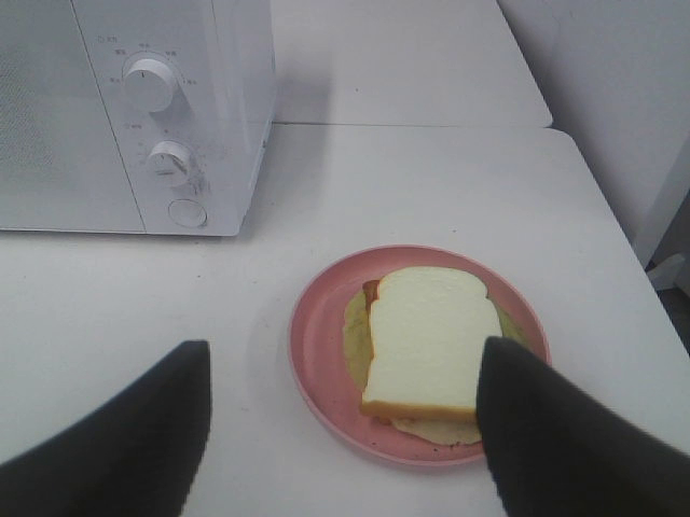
**After spinning the image half a turn, is the round button at x=188, y=212 on the right-hand side? Format: JSON**
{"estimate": "yes"}

**Right or left: which direction should I push the microwave at x=137, y=102 to close its gap with the photo's centre line? Format: JSON**
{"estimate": "right"}

